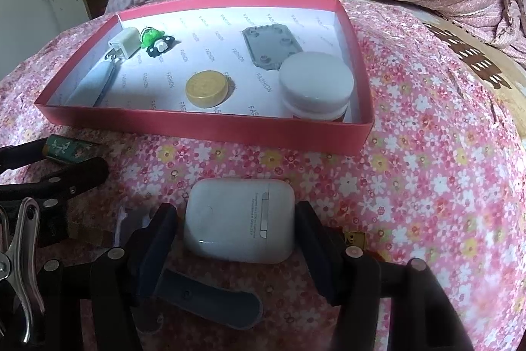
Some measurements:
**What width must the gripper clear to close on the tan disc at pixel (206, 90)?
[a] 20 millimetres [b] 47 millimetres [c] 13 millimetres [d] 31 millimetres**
d

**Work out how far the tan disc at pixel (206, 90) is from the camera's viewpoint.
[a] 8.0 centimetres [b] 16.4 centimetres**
b

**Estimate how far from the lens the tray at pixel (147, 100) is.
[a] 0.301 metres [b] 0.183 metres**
b

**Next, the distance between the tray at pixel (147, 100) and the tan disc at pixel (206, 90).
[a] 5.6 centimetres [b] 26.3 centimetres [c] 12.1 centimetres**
a

